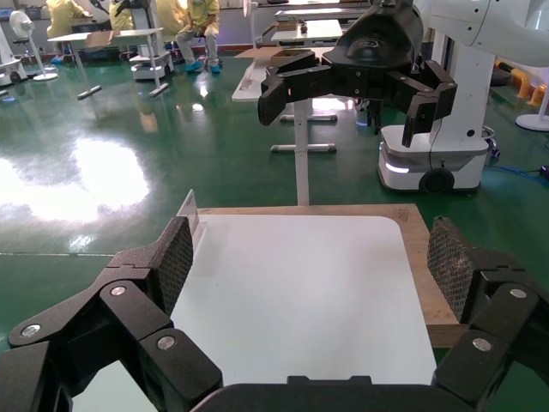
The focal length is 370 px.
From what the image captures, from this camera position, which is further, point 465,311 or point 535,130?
point 535,130

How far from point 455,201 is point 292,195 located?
890 mm

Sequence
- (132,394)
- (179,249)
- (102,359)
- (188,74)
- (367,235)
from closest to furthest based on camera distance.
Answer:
1. (102,359)
2. (179,249)
3. (132,394)
4. (367,235)
5. (188,74)

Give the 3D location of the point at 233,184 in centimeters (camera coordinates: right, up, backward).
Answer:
(-25.3, 13.6, -235.2)

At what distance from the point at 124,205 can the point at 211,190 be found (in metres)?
0.50

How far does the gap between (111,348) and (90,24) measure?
17.887 ft

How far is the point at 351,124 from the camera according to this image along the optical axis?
9.471 ft

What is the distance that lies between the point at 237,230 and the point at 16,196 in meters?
2.08

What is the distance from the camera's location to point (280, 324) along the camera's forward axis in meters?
0.64

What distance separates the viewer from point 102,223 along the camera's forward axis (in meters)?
2.04

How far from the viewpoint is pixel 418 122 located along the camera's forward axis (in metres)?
0.24

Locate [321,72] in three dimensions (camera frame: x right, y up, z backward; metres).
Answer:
(0.038, 0.108, -0.302)

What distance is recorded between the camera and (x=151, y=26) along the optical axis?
4.26m

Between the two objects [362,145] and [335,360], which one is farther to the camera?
[362,145]

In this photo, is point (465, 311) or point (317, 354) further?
point (317, 354)

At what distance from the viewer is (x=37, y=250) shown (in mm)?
1868

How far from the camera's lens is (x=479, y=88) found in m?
1.67

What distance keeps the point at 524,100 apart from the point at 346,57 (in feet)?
12.34

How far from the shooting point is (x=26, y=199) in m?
2.26

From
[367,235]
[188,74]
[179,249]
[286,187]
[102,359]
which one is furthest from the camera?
[188,74]

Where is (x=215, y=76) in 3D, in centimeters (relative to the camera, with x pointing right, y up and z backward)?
(-68.5, 151.3, -441.3)

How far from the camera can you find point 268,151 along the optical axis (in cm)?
271.8

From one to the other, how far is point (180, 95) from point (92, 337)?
3997 millimetres
